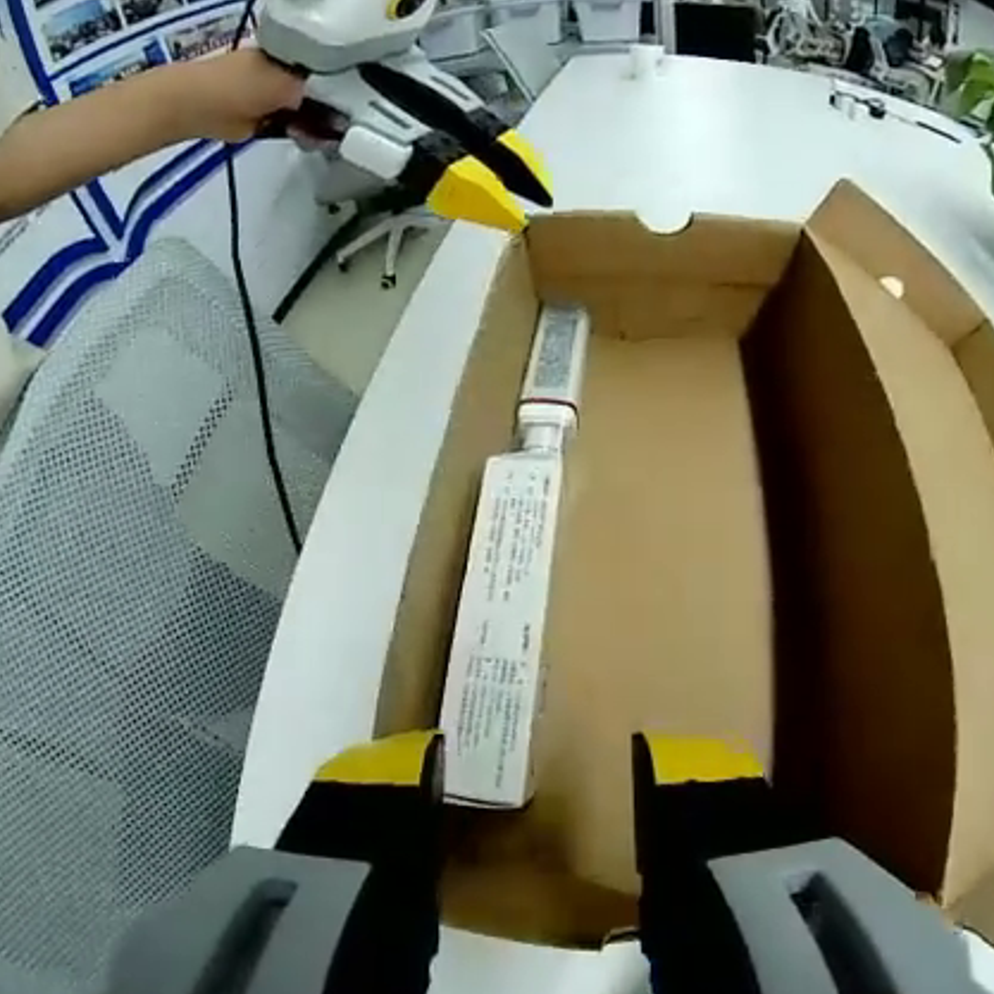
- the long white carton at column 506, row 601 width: 2.7 cm
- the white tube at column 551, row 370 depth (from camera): 24.5 cm
